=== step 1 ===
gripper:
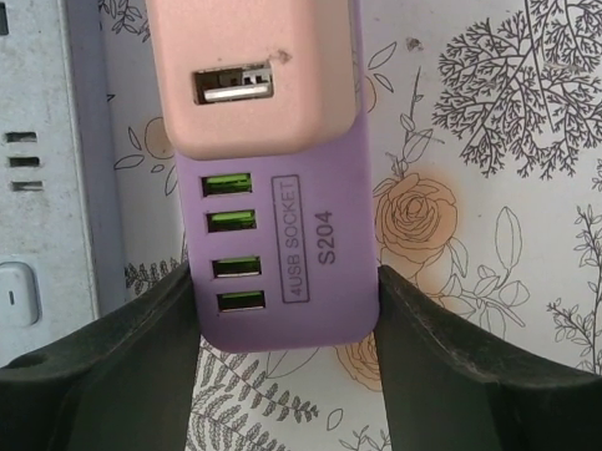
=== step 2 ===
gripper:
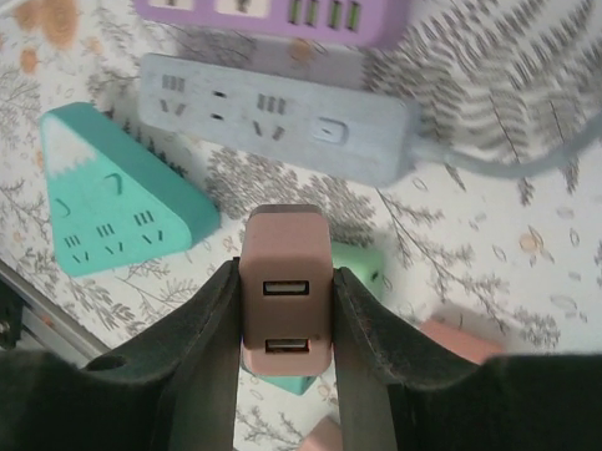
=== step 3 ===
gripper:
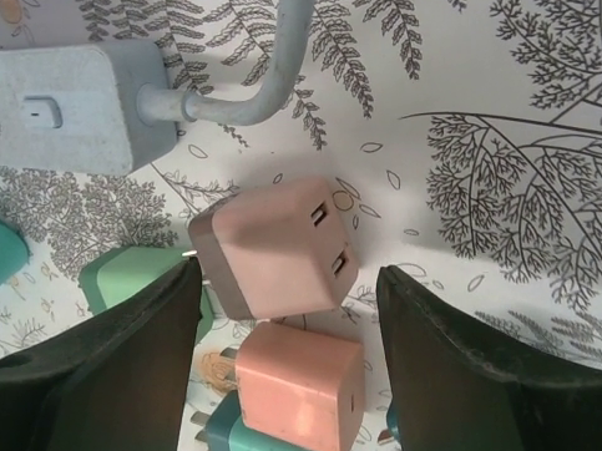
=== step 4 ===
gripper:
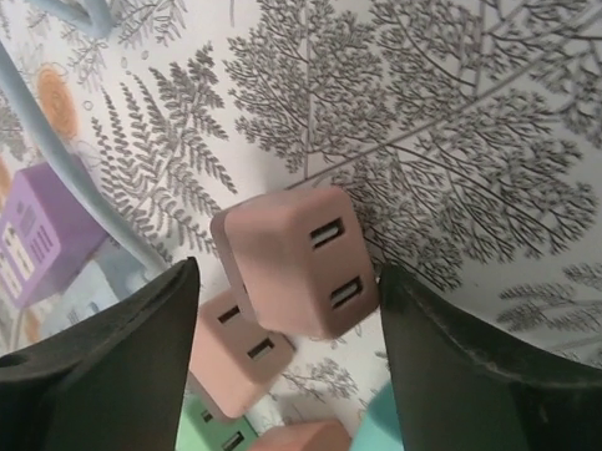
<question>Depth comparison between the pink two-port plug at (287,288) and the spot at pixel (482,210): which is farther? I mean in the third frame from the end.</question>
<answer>The spot at pixel (482,210)</answer>
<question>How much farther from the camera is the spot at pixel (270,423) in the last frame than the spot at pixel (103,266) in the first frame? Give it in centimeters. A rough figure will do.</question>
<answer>10 cm</answer>
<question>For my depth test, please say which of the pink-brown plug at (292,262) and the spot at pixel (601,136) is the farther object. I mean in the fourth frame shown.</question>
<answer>The pink-brown plug at (292,262)</answer>
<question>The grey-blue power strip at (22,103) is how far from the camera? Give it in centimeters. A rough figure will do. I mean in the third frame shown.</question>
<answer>Roughly 17 cm</answer>
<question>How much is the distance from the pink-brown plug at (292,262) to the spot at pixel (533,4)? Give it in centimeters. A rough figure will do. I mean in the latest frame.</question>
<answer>Roughly 8 cm</answer>
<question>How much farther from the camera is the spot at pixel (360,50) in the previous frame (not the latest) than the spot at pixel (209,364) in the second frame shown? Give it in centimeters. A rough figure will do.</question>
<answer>7 cm</answer>
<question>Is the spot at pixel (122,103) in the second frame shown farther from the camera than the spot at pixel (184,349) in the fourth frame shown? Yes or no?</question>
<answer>Yes</answer>
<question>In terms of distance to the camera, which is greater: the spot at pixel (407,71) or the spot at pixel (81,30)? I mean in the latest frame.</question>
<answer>The spot at pixel (81,30)</answer>
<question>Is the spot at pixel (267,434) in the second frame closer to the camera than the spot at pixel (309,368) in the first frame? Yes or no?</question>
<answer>No</answer>
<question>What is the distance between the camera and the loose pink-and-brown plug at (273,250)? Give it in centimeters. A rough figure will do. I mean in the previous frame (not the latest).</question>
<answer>Roughly 15 cm</answer>
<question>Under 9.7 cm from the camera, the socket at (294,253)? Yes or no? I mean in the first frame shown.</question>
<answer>No</answer>
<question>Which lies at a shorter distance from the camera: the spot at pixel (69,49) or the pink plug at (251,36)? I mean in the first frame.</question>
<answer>The pink plug at (251,36)</answer>
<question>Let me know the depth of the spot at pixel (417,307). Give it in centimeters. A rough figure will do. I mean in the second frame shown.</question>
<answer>Roughly 27 cm</answer>
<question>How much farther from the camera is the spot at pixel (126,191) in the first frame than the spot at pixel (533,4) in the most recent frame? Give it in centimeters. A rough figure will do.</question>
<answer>5 cm</answer>
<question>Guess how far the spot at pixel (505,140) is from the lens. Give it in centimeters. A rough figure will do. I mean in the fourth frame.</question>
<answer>Roughly 11 cm</answer>
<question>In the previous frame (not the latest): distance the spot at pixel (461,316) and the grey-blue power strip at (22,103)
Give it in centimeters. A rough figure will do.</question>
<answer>Roughly 16 cm</answer>
